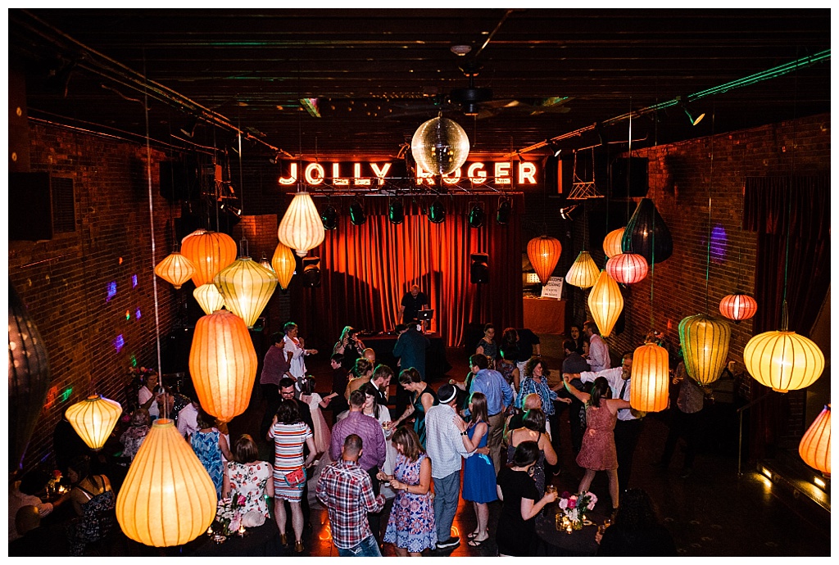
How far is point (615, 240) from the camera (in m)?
6.176
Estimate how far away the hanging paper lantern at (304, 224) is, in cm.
367.8
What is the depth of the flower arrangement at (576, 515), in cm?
492.6
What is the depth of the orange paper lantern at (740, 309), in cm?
576.6
